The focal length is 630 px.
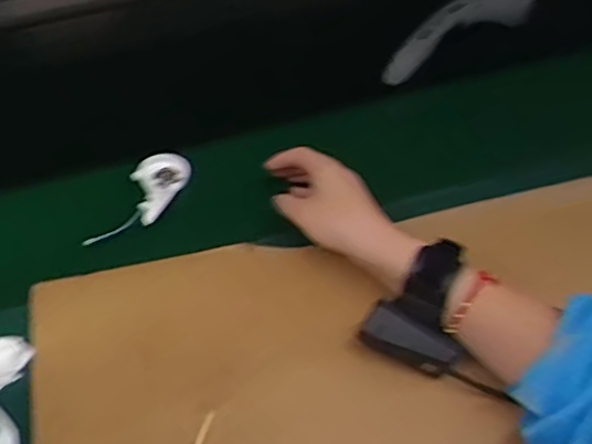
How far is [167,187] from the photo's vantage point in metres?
0.62

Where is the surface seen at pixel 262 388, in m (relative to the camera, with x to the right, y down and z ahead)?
(-0.026, 0.130, 0.496)

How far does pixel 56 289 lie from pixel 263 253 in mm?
180

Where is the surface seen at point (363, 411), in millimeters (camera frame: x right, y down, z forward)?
(52, 145, 489)

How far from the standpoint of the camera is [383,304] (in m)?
0.49

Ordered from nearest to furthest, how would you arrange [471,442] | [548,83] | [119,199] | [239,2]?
[471,442]
[119,199]
[548,83]
[239,2]

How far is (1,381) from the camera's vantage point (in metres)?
0.49

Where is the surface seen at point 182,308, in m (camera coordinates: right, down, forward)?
(-0.095, 0.072, 0.526)

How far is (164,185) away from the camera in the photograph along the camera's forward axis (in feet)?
2.04

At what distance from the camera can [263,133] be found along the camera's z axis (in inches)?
47.36

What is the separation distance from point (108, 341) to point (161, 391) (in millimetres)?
58

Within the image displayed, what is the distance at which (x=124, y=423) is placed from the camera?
466 mm

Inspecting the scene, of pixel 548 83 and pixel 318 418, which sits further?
pixel 548 83

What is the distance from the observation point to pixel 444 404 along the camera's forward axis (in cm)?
48.9

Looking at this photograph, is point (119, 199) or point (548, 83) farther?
point (548, 83)

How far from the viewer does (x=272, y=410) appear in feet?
1.59

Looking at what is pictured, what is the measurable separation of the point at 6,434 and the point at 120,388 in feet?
0.34

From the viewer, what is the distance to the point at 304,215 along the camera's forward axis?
529 mm

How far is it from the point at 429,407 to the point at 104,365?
0.25m

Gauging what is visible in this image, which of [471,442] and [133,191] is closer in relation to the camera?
[471,442]

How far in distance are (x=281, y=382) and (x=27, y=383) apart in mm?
201

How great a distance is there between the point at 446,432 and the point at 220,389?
0.17m

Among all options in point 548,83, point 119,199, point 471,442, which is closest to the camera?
point 471,442
